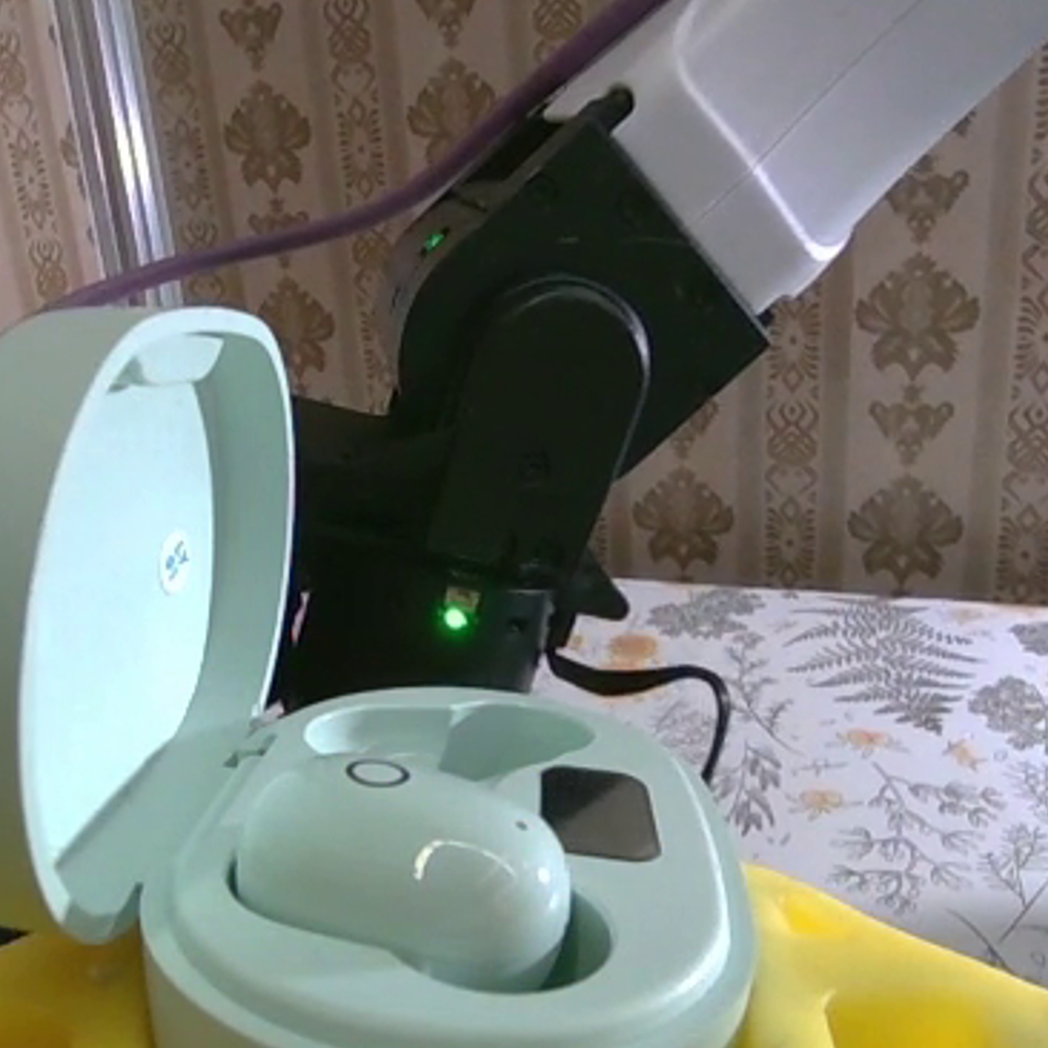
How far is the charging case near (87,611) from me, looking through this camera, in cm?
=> Close to 8.0 cm.
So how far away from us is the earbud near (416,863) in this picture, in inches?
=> That's 2.5 in.
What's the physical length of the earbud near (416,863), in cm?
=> It measures roughly 2.1 cm.
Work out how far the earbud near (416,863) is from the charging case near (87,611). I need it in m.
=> About 0.031 m, straight-line.
